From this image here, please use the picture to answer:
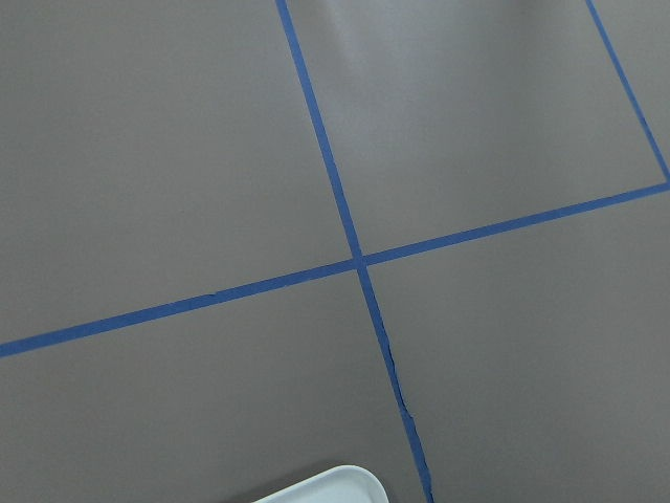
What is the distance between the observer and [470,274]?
1.549 ft

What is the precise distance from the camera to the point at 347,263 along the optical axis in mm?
445

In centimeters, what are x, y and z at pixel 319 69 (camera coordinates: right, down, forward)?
(-1.6, -18.5, 48.7)

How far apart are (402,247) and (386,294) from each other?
1.93 inches

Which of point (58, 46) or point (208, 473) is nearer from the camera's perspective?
point (208, 473)

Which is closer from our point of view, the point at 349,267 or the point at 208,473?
the point at 208,473

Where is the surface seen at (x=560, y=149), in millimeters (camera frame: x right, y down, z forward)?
(248, -116, 537)

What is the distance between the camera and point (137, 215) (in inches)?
16.12

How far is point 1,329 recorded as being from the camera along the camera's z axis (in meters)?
0.365

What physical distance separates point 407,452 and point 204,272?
0.231 metres

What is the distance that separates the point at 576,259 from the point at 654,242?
109mm

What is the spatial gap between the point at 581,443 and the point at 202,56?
1.676 ft

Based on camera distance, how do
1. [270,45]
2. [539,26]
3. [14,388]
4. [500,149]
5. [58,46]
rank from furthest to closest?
[539,26]
[500,149]
[270,45]
[58,46]
[14,388]

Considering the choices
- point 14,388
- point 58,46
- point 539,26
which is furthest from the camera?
point 539,26

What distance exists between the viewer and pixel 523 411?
0.451 m

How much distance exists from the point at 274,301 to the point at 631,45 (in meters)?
0.552

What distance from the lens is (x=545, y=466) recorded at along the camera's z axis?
1.452 feet

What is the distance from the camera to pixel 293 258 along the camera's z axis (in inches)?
17.06

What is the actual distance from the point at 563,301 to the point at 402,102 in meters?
0.260

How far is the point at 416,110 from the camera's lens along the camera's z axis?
50.3 centimetres

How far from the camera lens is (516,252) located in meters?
0.491

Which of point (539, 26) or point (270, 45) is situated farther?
point (539, 26)

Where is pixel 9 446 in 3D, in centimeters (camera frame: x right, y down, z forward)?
(-23.4, 13.8, 34.8)
